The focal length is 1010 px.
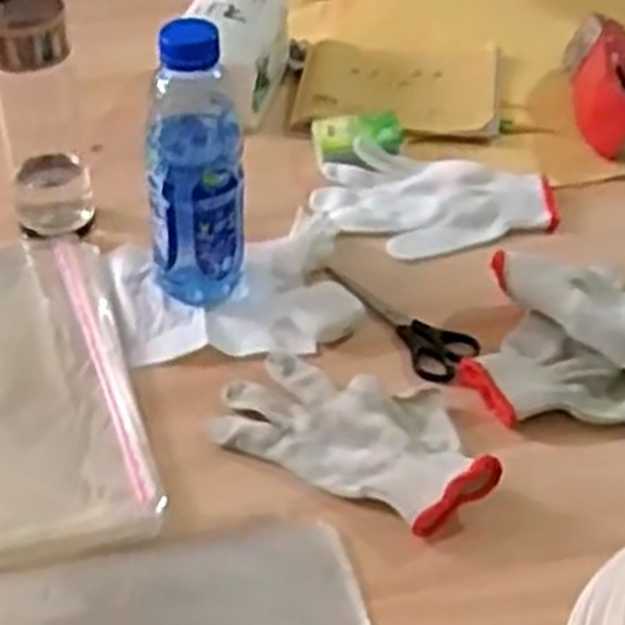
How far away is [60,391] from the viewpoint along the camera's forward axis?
0.701m

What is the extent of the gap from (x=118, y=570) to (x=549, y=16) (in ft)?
2.470

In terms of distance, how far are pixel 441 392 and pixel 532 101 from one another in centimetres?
40.2

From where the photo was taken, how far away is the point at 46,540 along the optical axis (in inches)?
23.68

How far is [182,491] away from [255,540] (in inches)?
2.35

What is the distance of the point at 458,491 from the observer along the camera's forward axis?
0.624 meters

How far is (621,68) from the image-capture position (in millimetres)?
958

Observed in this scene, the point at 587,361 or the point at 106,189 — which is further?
the point at 106,189

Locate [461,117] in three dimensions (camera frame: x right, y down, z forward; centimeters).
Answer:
(13.3, -17.4, 97.8)

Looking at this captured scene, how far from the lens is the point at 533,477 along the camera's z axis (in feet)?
2.164

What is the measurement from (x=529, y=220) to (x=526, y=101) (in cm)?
18.1

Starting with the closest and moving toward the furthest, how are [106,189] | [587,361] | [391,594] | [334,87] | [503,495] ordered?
[391,594]
[503,495]
[587,361]
[106,189]
[334,87]

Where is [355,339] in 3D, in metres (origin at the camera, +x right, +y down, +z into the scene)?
(0.031, 0.021, 0.763)

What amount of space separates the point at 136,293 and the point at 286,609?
305 mm

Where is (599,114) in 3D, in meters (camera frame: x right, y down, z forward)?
(0.248, -0.169, 0.956)

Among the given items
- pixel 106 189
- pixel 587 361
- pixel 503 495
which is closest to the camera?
pixel 503 495

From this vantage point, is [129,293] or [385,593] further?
[129,293]

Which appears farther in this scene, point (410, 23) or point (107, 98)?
point (410, 23)

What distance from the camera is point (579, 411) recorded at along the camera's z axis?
0.696 meters

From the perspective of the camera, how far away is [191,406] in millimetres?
699

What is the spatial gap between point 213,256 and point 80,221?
15.1 centimetres

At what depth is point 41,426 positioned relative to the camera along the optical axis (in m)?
0.672

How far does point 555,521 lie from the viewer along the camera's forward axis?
24.81 inches
